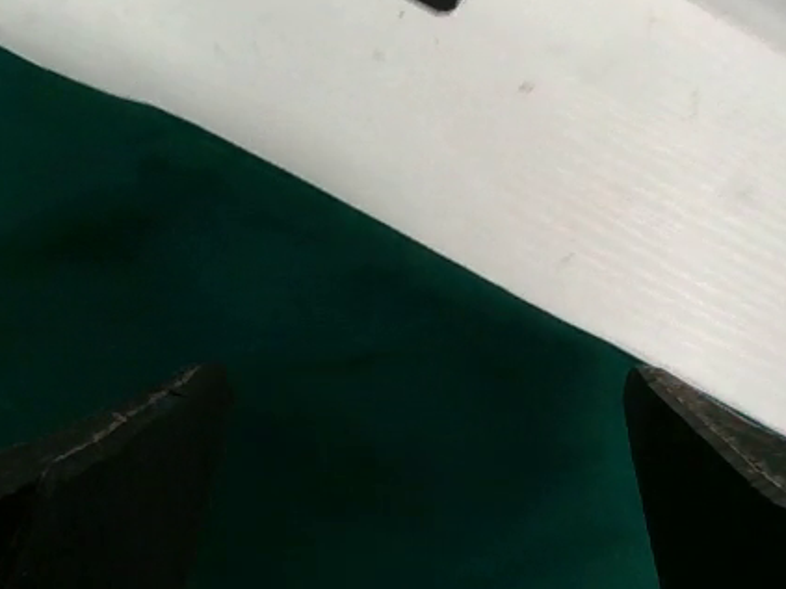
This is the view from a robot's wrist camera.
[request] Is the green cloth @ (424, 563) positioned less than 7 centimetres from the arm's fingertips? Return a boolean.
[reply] True
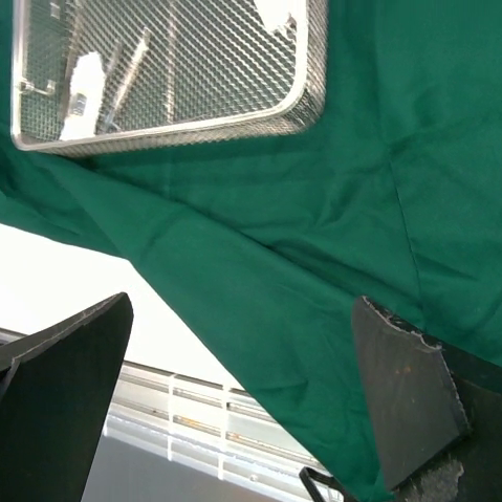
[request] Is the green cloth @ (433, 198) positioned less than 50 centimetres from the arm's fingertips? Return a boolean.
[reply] True
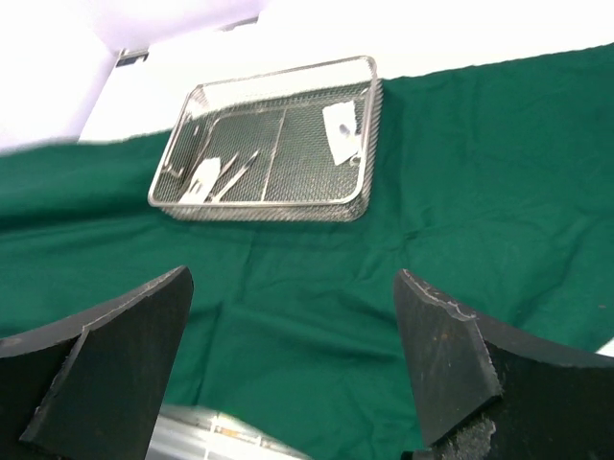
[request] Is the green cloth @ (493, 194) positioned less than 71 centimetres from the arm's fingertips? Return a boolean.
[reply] True
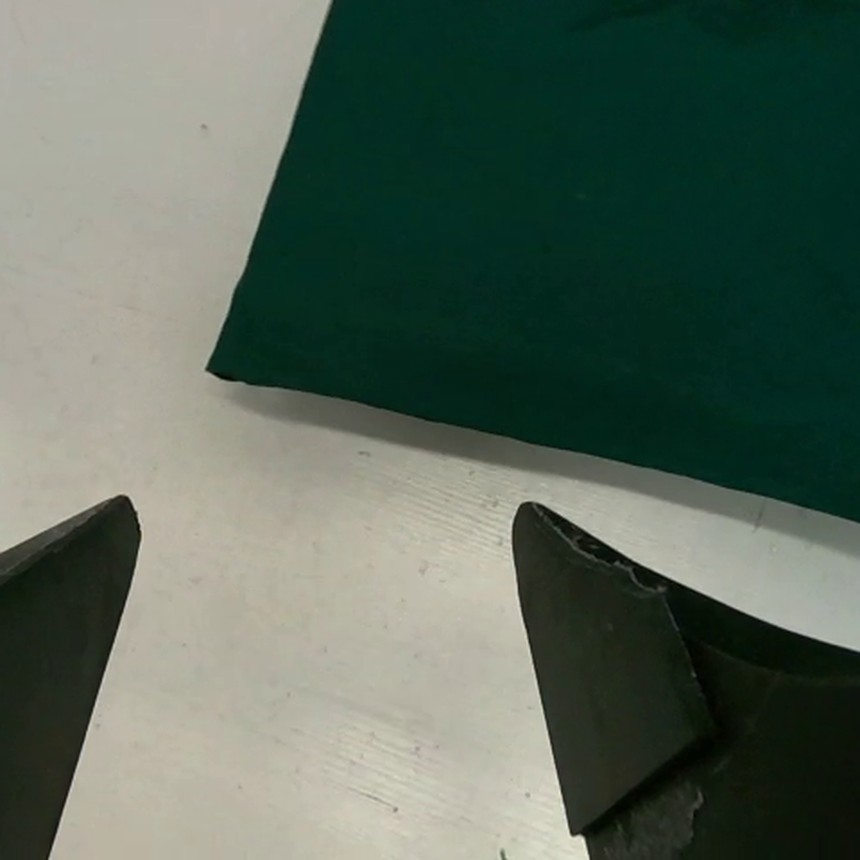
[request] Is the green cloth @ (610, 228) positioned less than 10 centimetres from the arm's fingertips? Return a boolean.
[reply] False
